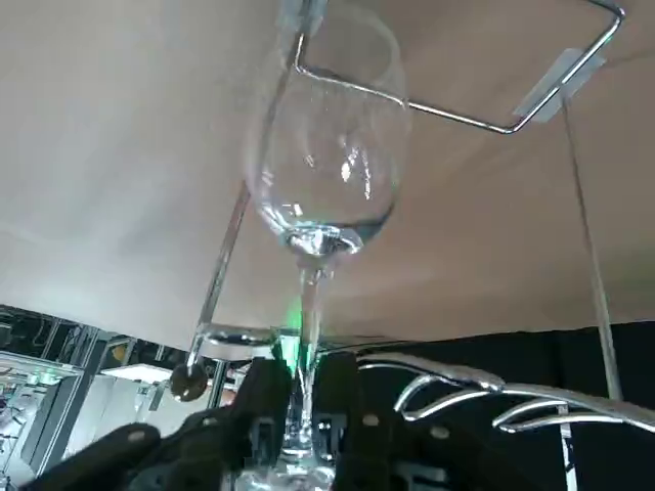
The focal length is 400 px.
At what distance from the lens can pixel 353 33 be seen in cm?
28.0

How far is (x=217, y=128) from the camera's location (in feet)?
1.293

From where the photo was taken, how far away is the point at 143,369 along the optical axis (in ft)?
9.531

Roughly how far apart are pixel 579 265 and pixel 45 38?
64.7cm

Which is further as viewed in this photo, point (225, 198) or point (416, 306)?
point (416, 306)

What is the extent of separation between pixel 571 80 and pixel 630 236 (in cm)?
26.7

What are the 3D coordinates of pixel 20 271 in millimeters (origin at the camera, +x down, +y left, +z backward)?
(52, 734, -930)

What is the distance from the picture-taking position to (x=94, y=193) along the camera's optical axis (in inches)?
21.54

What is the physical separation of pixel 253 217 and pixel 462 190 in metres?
0.277

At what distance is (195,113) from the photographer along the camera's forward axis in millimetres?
379

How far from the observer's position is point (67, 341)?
447.3 cm

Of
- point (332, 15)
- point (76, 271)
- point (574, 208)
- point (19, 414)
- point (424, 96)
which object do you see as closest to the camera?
point (332, 15)

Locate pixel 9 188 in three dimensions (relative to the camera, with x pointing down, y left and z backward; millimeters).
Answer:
(-89, 465, -568)

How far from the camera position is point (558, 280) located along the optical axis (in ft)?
1.940

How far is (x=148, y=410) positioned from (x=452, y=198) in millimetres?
3585

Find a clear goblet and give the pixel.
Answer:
(325, 174)

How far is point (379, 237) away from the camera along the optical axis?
0.548 m

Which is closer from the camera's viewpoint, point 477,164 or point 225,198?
point 477,164
